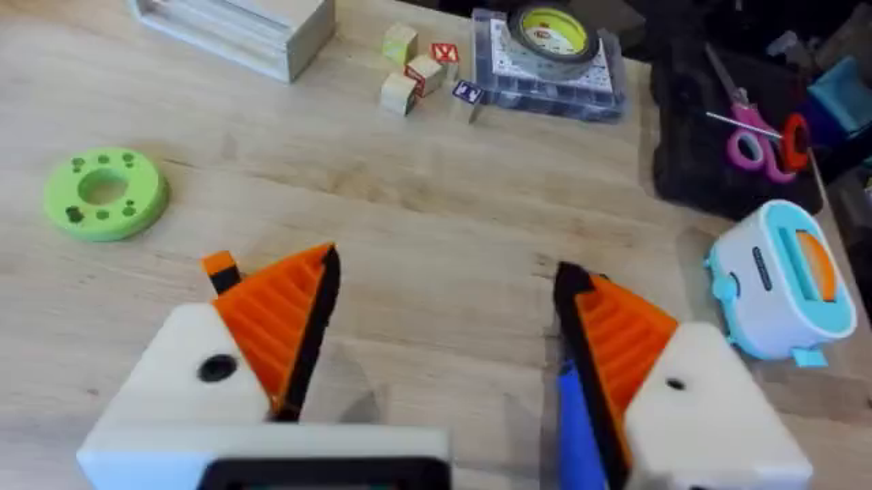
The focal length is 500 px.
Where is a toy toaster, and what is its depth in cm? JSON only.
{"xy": [777, 278], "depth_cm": 43.0}
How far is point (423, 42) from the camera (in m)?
0.616
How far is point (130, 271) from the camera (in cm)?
41.2
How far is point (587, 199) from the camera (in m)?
0.547
